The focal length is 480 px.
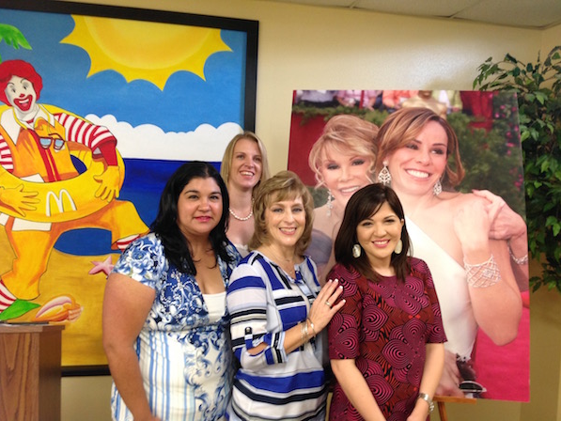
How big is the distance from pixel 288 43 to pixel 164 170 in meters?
1.13

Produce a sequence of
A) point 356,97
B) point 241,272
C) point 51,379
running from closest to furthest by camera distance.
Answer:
point 241,272 < point 51,379 < point 356,97

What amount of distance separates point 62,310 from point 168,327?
1531 millimetres

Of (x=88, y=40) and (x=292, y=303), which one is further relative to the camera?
(x=88, y=40)

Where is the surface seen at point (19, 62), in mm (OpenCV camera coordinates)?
(-1509, -855, 2751)

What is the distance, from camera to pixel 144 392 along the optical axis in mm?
1633

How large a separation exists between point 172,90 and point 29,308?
1553 mm

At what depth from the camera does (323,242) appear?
230 cm

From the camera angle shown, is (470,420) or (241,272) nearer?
(241,272)

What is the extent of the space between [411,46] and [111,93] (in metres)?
1.96

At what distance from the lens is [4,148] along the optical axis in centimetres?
277

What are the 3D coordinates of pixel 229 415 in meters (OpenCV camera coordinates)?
(-0.19, 0.75, 1.74)

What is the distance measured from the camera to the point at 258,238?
5.90 ft

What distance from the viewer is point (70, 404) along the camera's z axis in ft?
9.52

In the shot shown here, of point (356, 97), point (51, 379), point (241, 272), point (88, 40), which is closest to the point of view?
point (241, 272)

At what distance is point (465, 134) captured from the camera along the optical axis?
2.29 m

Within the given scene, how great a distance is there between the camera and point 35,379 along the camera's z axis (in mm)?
1793

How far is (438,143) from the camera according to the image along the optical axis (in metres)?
2.29

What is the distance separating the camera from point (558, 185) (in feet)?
8.66

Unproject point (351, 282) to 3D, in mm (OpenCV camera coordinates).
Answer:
(250, 251, 1667)

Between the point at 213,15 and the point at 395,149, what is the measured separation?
4.86 ft

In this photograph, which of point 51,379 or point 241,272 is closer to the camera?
point 241,272

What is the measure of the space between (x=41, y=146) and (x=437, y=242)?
7.49 feet
